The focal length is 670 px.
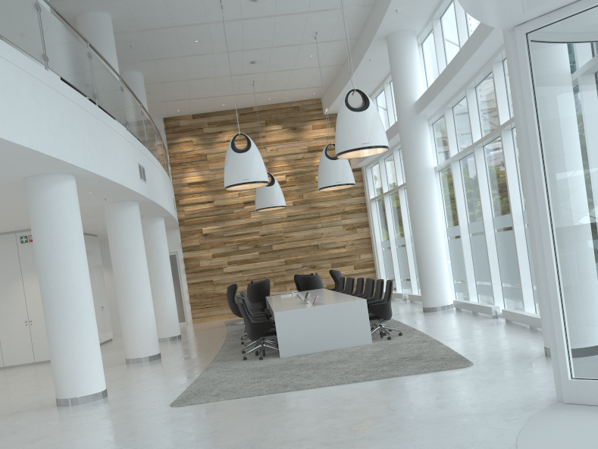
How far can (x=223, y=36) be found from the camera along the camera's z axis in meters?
15.4

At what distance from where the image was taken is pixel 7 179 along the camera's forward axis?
9.11 metres

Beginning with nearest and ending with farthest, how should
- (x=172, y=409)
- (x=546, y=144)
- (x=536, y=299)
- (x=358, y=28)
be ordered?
1. (x=546, y=144)
2. (x=172, y=409)
3. (x=536, y=299)
4. (x=358, y=28)

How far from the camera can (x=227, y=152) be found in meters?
13.2

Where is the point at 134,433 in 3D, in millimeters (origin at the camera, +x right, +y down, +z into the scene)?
(-1648, 2091, 6638)

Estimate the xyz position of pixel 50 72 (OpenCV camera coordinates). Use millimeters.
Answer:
(-3329, -2024, 9294)

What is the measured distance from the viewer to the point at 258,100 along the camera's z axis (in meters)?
21.5

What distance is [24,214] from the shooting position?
12910mm

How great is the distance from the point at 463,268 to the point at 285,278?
27.5 ft

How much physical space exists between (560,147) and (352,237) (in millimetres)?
16733

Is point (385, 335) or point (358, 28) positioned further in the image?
point (358, 28)

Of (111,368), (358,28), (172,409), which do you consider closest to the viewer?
(172,409)

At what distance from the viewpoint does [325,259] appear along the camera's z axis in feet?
72.1

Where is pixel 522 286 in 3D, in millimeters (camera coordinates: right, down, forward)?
(3608, 995, 10709)

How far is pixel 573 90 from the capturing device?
5.26m

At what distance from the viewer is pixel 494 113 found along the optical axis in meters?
11.6

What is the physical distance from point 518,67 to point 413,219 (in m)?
9.31

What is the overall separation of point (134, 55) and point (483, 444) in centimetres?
1346

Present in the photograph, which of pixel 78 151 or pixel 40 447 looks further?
pixel 78 151

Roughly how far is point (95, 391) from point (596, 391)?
6.45 meters

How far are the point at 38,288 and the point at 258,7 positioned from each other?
7955mm

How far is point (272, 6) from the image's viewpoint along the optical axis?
14059 millimetres

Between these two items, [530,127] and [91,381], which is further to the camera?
[91,381]
